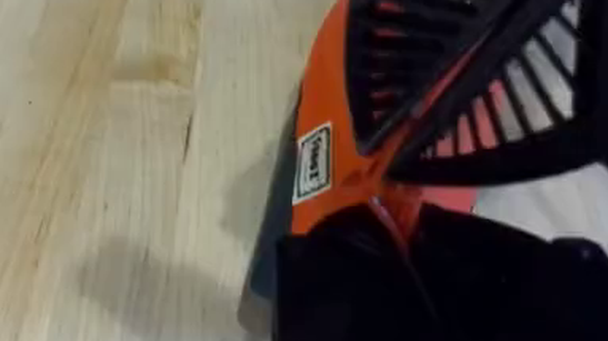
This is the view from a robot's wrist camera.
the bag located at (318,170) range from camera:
8 inches
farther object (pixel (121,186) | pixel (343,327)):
pixel (121,186)
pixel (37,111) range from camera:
11 inches
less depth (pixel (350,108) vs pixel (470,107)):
pixel (470,107)
